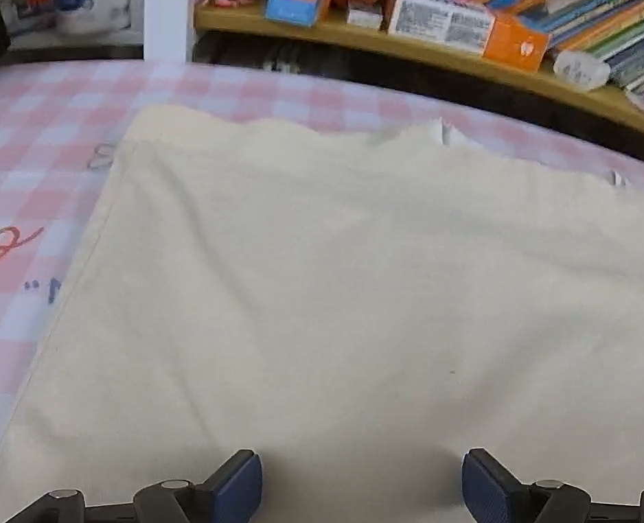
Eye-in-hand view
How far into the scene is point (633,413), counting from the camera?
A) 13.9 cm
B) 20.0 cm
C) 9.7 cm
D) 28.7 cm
B

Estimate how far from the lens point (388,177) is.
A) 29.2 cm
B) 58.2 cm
A

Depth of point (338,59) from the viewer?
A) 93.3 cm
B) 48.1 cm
B

